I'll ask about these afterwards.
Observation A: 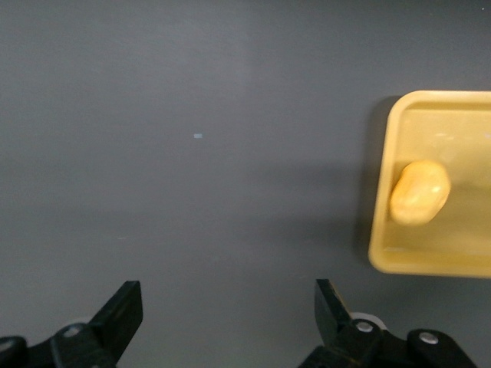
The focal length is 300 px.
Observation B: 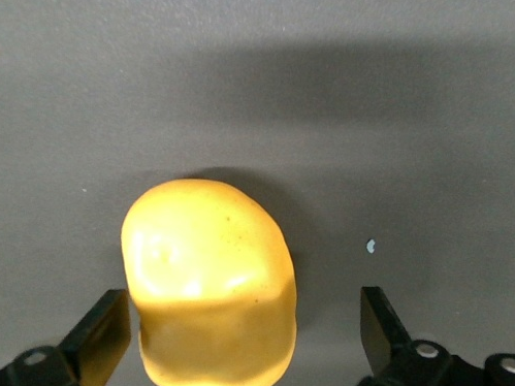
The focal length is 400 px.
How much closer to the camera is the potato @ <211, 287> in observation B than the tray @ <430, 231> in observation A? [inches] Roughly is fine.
13
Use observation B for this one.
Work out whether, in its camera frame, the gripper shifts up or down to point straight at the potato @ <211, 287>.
up
